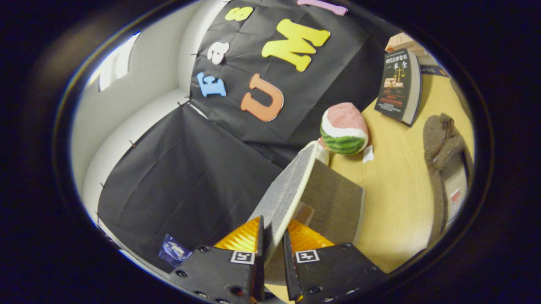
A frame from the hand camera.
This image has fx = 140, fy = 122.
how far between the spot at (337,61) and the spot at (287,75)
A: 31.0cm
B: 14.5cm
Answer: A
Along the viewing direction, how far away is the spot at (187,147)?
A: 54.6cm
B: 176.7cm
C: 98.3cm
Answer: C
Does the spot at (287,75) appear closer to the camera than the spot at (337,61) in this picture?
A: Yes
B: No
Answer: B
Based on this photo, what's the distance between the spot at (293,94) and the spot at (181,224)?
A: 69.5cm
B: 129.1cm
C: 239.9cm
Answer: B
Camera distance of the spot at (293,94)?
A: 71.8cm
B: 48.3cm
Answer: A
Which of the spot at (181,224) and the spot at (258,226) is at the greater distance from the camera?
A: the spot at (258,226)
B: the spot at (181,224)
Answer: B
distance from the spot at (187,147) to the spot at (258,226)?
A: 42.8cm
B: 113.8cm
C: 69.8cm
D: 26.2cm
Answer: B
